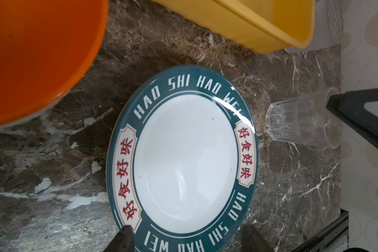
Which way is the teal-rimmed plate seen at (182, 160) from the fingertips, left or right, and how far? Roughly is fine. Left 2 mm
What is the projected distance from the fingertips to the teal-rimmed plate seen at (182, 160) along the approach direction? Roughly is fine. ~109 mm
